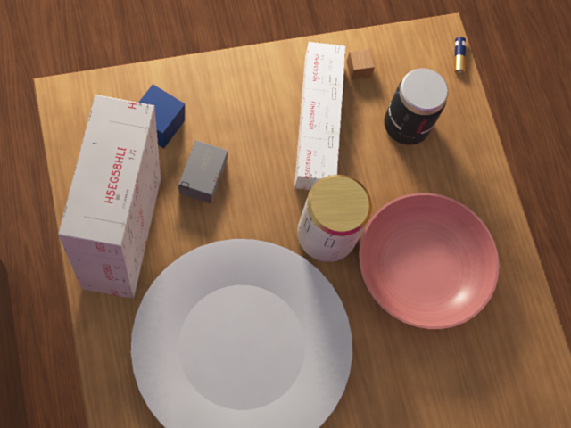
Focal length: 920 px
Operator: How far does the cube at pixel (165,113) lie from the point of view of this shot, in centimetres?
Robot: Somewhere near 112.1 cm.
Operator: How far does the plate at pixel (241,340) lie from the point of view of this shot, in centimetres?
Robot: Somewhere near 108.1 cm.
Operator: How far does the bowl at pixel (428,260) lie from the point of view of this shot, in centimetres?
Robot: Somewhere near 113.7 cm.
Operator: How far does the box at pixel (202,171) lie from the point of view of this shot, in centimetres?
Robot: Somewhere near 111.9 cm.
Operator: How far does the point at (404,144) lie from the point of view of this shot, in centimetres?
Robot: Somewhere near 118.3 cm.
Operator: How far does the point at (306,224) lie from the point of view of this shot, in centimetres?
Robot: Somewhere near 106.1 cm.
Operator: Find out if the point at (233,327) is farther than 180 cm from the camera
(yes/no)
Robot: no
